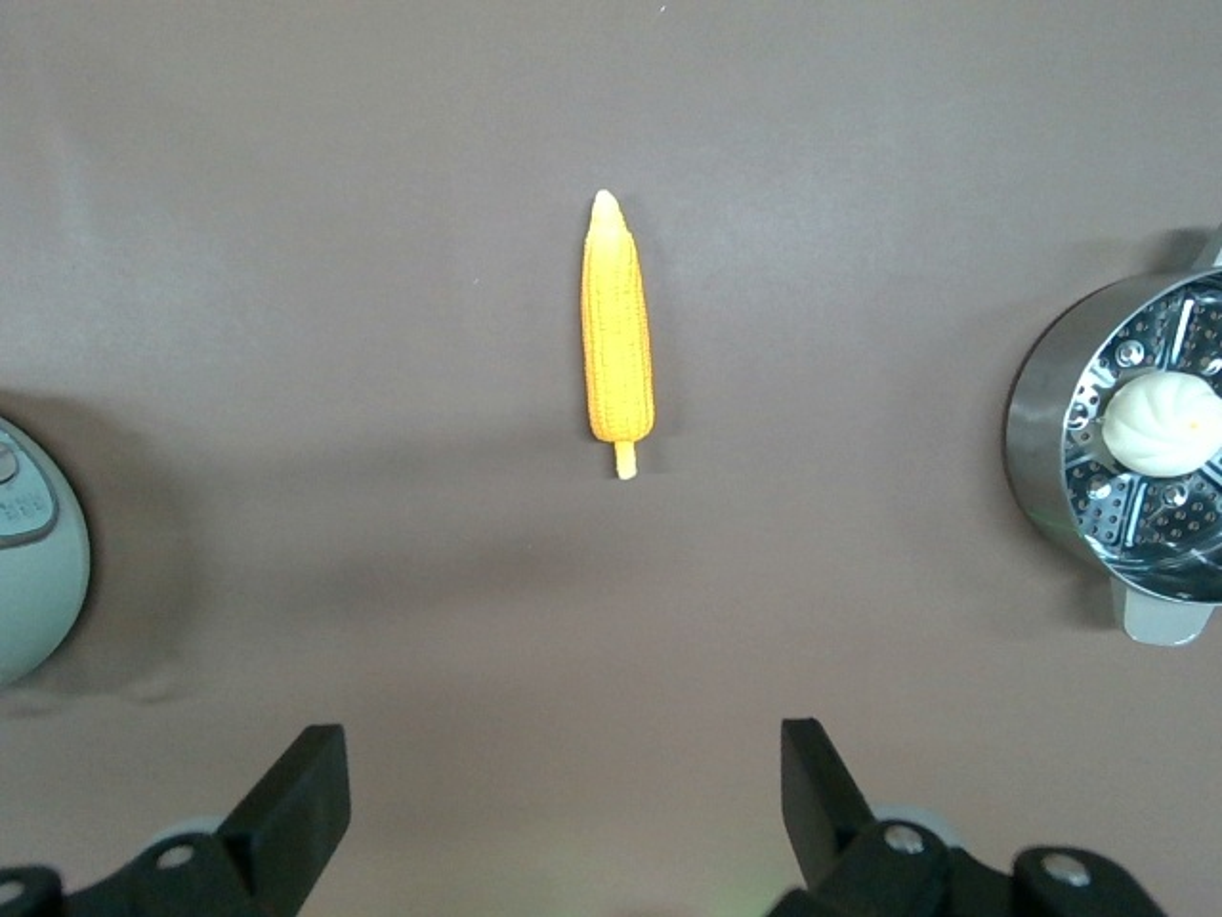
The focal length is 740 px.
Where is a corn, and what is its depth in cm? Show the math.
Pixel: (617, 363)
Edges: (603, 190), (627, 477)
Apparent span = sqrt((627 - 603)^2 + (477 - 190)^2) = 288 px
Actual span: about 21.2 cm
Depth = focal length * actual span / apparent span = 740 * 21.2 / 288 = 54.5 cm
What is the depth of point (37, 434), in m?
0.589
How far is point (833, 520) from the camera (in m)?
0.594
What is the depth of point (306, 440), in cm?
58.8
